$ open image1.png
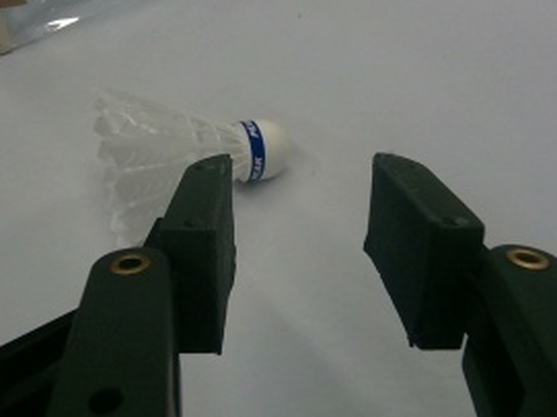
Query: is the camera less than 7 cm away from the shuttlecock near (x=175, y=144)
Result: No
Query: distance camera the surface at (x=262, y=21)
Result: It's roughly 29.7 cm from the lens.
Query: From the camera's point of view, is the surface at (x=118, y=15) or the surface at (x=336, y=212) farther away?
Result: It would be the surface at (x=118, y=15).
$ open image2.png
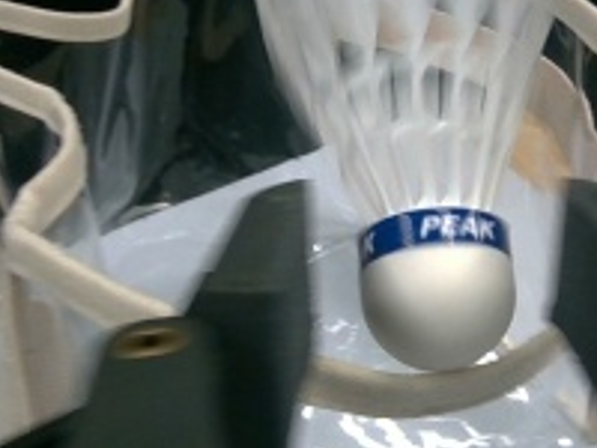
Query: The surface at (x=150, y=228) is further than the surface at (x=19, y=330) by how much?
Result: My estimate is 29.8 cm.
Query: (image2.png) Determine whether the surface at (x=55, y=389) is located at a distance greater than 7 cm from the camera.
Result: Yes
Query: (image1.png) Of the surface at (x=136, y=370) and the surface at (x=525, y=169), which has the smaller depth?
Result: The surface at (x=136, y=370).
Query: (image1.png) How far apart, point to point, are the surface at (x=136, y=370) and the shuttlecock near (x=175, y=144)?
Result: Somewhere around 13.2 cm.
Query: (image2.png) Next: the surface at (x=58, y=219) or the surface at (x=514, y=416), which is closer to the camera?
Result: The surface at (x=58, y=219) is nearer the lens.
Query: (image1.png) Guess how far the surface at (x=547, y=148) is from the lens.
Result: That's 20.3 cm.
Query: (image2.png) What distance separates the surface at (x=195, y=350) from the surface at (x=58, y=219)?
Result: approx 9.8 cm
